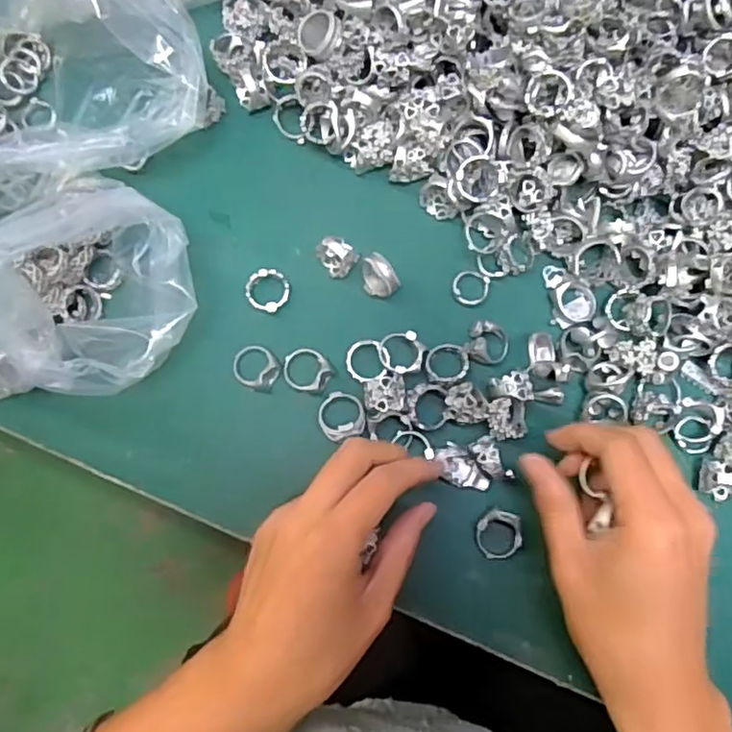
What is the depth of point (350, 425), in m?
0.329
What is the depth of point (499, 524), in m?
0.321
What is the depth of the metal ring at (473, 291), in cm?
35.1
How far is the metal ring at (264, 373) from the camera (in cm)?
34.2
